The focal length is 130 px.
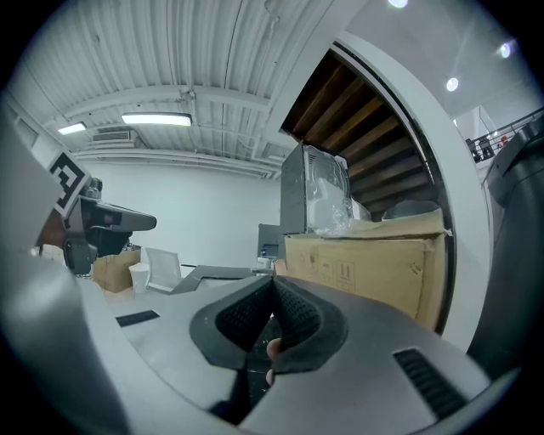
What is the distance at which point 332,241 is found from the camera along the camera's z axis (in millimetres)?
285

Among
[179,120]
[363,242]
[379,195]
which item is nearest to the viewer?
[363,242]

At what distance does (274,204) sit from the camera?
9.527ft

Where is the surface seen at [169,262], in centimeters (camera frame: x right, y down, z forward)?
(-114.4, 52.9, 113.9)

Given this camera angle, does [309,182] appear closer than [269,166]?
Yes

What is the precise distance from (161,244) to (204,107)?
253.3 centimetres

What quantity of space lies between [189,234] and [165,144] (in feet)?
6.698

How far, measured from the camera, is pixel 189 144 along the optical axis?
7.157 ft

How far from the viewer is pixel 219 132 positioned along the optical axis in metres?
1.998

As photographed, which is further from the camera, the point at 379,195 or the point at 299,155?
the point at 379,195

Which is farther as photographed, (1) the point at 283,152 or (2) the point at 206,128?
(1) the point at 283,152

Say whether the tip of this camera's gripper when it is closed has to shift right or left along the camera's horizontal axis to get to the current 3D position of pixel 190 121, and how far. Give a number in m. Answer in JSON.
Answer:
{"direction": "left", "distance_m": 1.090}

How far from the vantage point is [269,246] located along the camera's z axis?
2.496 metres

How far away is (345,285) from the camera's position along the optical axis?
0.799ft

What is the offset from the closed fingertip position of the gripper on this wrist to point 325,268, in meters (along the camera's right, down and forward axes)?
(0.143, 0.090, 0.199)

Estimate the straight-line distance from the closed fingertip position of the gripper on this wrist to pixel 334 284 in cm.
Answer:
25.8

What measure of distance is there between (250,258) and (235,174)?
6.015 ft

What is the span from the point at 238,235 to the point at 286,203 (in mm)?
1625

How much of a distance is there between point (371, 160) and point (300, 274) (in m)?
1.691

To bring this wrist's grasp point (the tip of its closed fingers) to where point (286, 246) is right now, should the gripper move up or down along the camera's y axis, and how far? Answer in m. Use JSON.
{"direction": "down", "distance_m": 0.095}

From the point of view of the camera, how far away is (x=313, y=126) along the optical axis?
1539 millimetres

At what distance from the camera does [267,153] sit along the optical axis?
8.148 feet

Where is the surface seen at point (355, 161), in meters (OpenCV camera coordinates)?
(1.122, -0.727, 1.511)

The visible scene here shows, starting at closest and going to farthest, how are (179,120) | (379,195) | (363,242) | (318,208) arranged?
(363,242)
(318,208)
(179,120)
(379,195)

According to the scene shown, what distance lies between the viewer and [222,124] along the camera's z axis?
1.803 metres

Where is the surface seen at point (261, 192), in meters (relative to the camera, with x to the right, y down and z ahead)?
(-0.274, -0.487, 2.846)

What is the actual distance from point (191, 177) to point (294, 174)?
2.318 metres
